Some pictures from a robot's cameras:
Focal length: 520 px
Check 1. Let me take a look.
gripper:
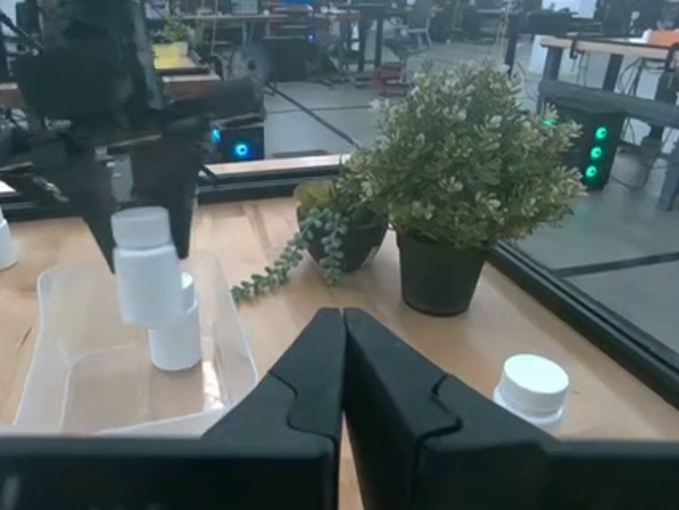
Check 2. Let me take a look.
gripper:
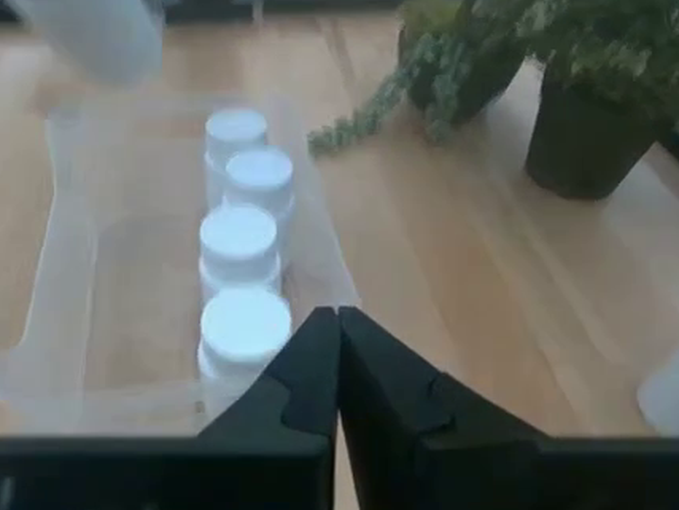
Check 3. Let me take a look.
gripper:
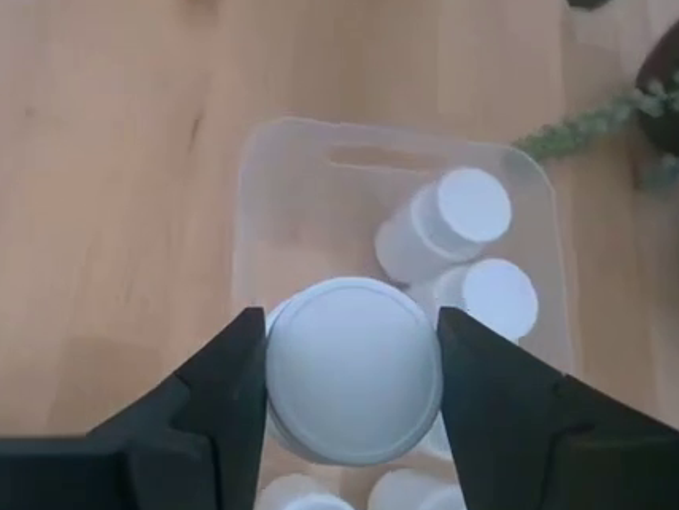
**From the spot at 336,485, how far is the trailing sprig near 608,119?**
0.28 metres

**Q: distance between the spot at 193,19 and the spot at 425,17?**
0.15 metres

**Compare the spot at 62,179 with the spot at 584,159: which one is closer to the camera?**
The spot at 62,179

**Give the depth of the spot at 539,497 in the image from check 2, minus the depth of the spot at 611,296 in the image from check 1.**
-2.26 metres

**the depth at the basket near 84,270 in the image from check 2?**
0.30 metres

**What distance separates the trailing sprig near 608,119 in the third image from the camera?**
0.34 metres

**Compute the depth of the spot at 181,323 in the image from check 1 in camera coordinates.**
0.38 metres

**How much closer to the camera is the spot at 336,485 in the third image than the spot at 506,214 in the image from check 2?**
0.12 metres

